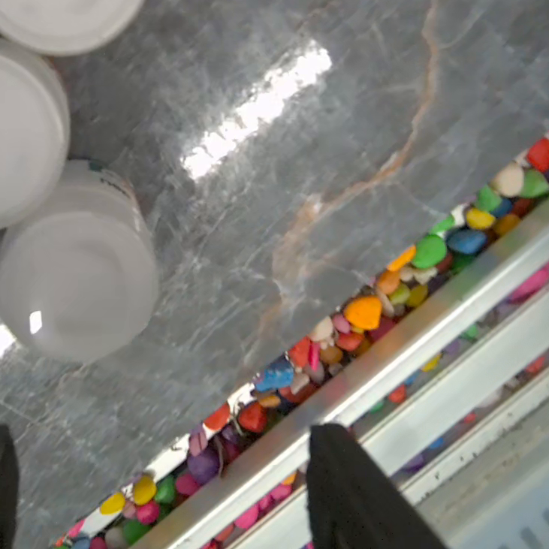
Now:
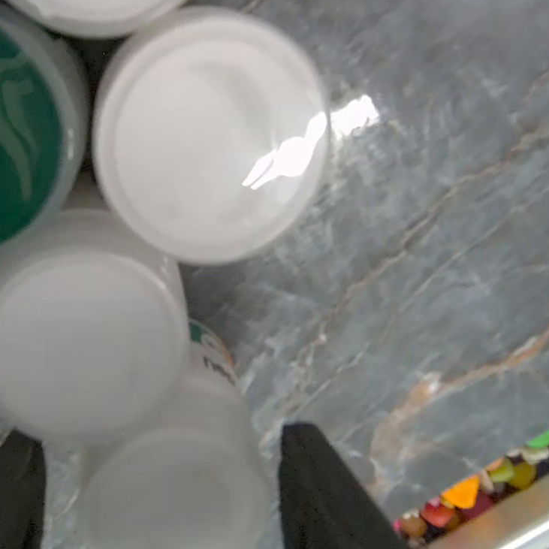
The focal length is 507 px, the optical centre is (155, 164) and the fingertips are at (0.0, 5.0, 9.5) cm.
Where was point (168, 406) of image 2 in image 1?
[60, 198]
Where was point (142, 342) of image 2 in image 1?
[24, 130]
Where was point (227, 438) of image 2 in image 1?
[112, 217]
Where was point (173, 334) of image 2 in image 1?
[51, 122]
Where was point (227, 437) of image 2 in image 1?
[113, 217]
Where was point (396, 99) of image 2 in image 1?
out of view
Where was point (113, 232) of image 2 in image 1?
out of view
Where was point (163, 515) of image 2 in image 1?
[66, 287]
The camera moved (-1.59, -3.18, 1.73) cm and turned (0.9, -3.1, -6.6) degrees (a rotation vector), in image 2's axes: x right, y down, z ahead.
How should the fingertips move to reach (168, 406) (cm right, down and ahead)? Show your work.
Match in image 1: (60, 198)
Lens distortion: small
Corrected for the turn = (60, 198) rotated by (-0.9, 3.1, 6.6) degrees = (84, 196)
Shift in y = 196 − 406 = -210 px
Pixels from centre = 196 − 164 = 32 px
Depth = (focal length × move down − pixels from centre × move ahead) / shift = (507 × (-3.18) − 32 × 1.73) / (-210) = (-1612.26 − 55.36) / (-210) = -1667.62 / (-210) = 7.9 cm
Right of the camera ≈ 0.2 cm
Down from the camera ≈ 3.6 cm
From the fingertips = (right, down, depth) − fingertips = (0.2, 3.6, 7.9) − (0.0, 5.0, 9.5) = (0.2, -1.4, -1.6) cm
Between the fingers? no
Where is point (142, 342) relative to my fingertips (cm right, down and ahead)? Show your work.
Match in image 1: (24, 130)
Lens distortion: small
Corrected for the turn = (24, 130) rotated by (-0.9, 3.1, 6.6) degrees = (57, 125)
Shift in y = 125 − 342 = -217 px
Pixels from centre = 125 − 164 = -39 px
Depth = (focal length × move down − pixels from centre × move ahead) / shift = (507 × (-3.18) − (-39) × 1.73) / (-217) = (-1612.26 − (-67.47)) / (-217) = -1544.79 / (-217) = 7.1 cm
Right of the camera ≈ -0.2 cm
Down from the camera ≈ 2.3 cm
From the fingertips = (right, down, depth) − fingertips = (-0.2, 2.3, 7.1) − (0.0, 5.0, 9.5) = (-0.2, -2.7, -2.4) cm
Between the fingers? no
